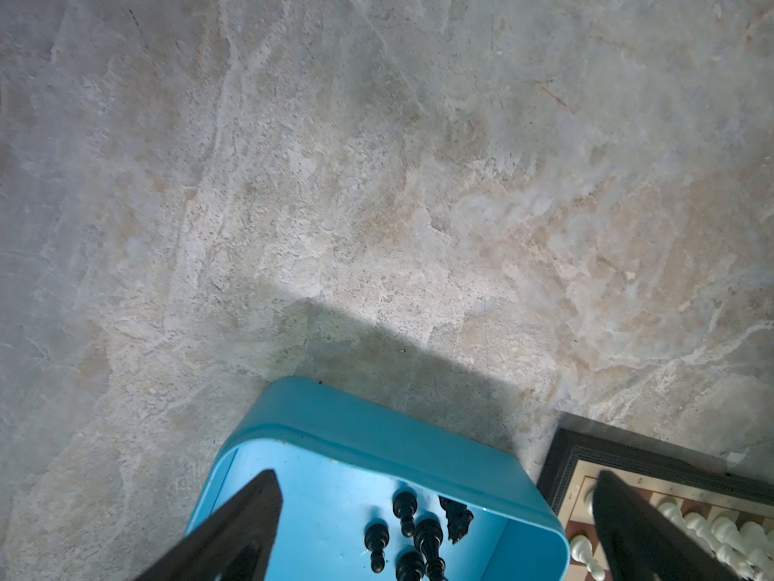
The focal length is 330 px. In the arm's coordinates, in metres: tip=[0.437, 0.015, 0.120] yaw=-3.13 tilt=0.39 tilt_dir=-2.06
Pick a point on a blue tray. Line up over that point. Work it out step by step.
Blue tray: at (382, 444)
Where the gripper would land: (398, 363)
Gap right in the image ≈ -0.011 m
Gap up in the image ≈ -0.026 m
Image right, in the arm's axes = (cos(yaw), sin(yaw)) = (cos(-3.13), sin(-3.13)) = (-1.000, -0.012)
Image up, in the arm's axes = (-sin(yaw), cos(yaw)) = (0.012, -1.000)
Move = gap right × image right + gap up × image up = -0.011 × (-1.000, -0.012) + (-0.026) × (0.012, -1.000) = (0.011, 0.026) m
New position = tip + move = (0.437, 0.015) + (0.011, 0.026) = (0.448, 0.041) m
Length of the move = √(0.011² + 0.026²) = 0.028 m
Lined up before moving (within 0.02 m)? 0.028 ≥ 0.02, so no
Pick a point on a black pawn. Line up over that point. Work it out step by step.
Black pawn: at (376, 535)
Where the gripper would land: (398, 363)
Gap right in the image ≈ -0.016 m
Gap up in the image ≈ -0.102 m
Image right, in the arm's axes = (cos(yaw), sin(yaw)) = (cos(-3.13), sin(-3.13)) = (-1.000, -0.012)
Image up, in the arm's axes = (-sin(yaw), cos(yaw)) = (0.012, -1.000)
Move = gap right × image right + gap up × image up = -0.016 × (-1.000, -0.012) + (-0.102) × (0.012, -1.000) = (0.015, 0.102) m
New position = tip + move = (0.437, 0.015) + (0.015, 0.102) = (0.452, 0.117) m
Length of the move = √(0.015² + 0.102²) = 0.103 m
Lined up before moving (within 0.02 m)? 0.103 ≥ 0.02, so no
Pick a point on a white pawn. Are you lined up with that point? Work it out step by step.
White pawn: at (583, 549)
Where the gripper would land: (398, 363)
Gap right in the image ≈ 0.123 m
Gap up in the image ≈ -0.125 m
Image right, in the arm's axes = (cos(yaw), sin(yaw)) = (cos(-3.13), sin(-3.13)) = (-1.000, -0.012)
Image up, in the arm's axes = (-sin(yaw), cos(yaw)) = (0.012, -1.000)
Move = gap right × image right + gap up × image up = 0.123 × (-1.000, -0.012) + (-0.125) × (0.012, -1.000) = (-0.124, 0.124) m
New position = tip + move = (0.437, 0.015) + (-0.124, 0.124) = (0.313, 0.139) m
Length of the move = √((-0.124)² + 0.124²) = 0.175 m
Lined up (within 0.02 m)? 0.175 ≥ 0.02, so no
